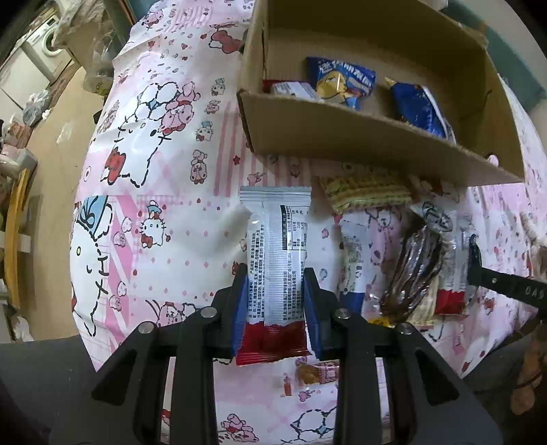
Operator: is the pink cartoon-print bedsheet at 163,191 nearer to camera compared to the cardboard box at 359,137
1. Yes
2. No
Robot: 2. No
Operator: which one is more distant the spot at 106,298 or the spot at 277,255
1. the spot at 106,298
2. the spot at 277,255
Robot: 1. the spot at 106,298
Operator: Looking at this photo, what's the depth of the white-and-red snack bar at 275,270?
1. 11cm
2. 15cm
Robot: 1. 11cm
Operator: How far is the pink cartoon-print bedsheet at 163,191 to the cardboard box at 359,137?
1. 15cm
2. 24cm
Robot: 1. 15cm
Operator: If I drew a straight line from the white-and-red snack bar at 275,270 to the spot at 104,228, how long would it be?
1. 2cm
2. 4cm
3. 8cm
4. 16cm
Robot: 4. 16cm
